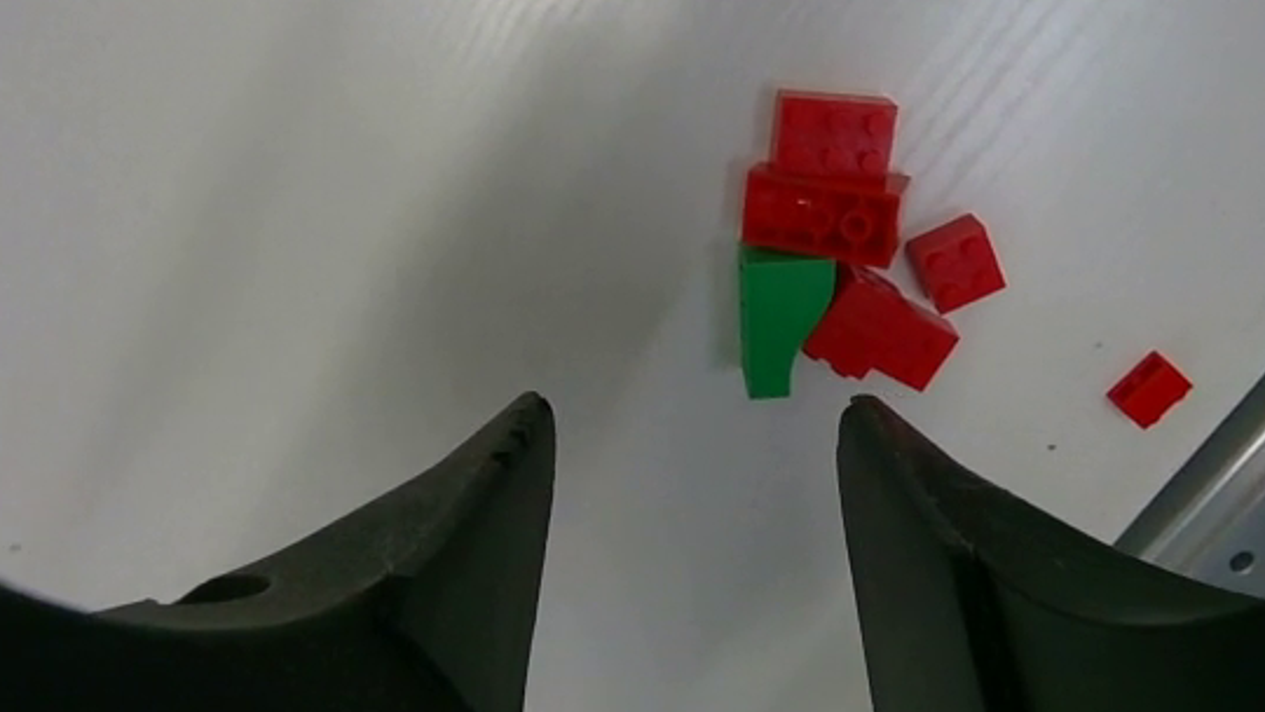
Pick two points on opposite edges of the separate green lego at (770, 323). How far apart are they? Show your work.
True size ≈ 1.6 cm
Endpoints: (741, 323), (816, 323)
Size in pixels = 816 - 741 = 75 px
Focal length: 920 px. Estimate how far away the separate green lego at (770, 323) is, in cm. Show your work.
Distance = focal length × true size / size in pixels = 920 × 1.6 / 75 = 19.6 cm
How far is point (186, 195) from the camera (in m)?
0.192
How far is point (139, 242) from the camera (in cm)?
19.5
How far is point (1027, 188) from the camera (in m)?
0.201
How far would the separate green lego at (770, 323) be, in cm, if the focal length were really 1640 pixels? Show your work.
Distance = focal length × true size / size in pixels = 1640 × 1.6 / 75 = 35.0 cm
